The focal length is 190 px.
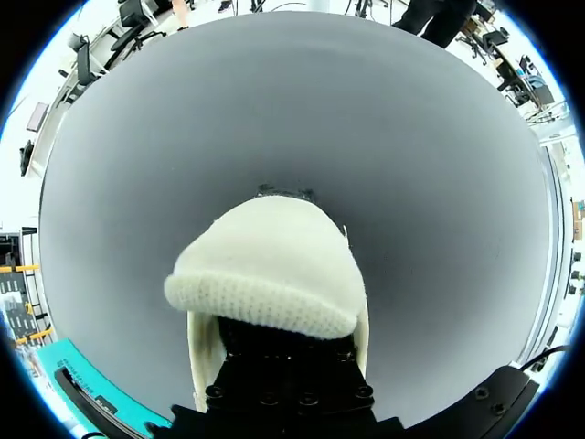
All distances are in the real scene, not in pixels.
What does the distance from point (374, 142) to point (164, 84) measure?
0.269 meters

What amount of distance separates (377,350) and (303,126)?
0.218 m

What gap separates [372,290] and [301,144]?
0.448 ft

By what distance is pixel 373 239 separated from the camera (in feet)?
0.484

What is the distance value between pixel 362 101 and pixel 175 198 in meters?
0.204

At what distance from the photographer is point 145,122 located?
0.162 meters

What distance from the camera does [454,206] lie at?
0.480ft

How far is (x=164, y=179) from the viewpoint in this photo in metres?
0.156

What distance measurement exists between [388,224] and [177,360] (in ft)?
0.836

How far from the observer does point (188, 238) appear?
152mm

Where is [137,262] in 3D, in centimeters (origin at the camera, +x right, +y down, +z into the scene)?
(-16.0, 3.9, 15.3)

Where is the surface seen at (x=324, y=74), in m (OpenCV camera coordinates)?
(0.035, -0.159, 0.158)

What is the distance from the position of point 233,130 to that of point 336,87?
113mm

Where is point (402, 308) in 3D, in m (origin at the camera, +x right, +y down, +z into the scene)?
(0.102, 0.077, 0.143)

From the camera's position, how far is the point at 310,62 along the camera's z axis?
15.9 centimetres

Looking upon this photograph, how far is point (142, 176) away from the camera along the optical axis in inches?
6.21

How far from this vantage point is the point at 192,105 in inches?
6.31

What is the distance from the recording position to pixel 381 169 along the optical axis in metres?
0.151
